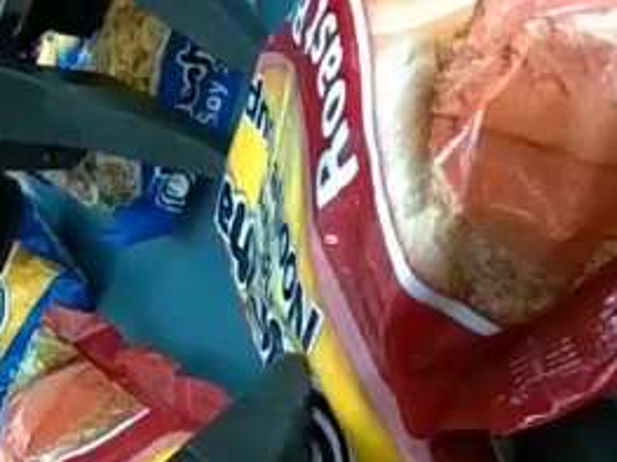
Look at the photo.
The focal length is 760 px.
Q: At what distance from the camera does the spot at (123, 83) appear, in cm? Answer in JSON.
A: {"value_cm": 19.2}
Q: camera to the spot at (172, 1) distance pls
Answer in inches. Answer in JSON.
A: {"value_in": 6.7}
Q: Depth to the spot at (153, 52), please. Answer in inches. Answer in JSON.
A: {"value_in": 8.0}
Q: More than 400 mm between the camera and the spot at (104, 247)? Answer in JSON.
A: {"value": false}
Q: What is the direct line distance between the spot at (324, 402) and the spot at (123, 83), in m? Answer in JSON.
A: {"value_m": 0.122}
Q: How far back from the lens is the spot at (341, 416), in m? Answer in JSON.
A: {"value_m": 0.093}
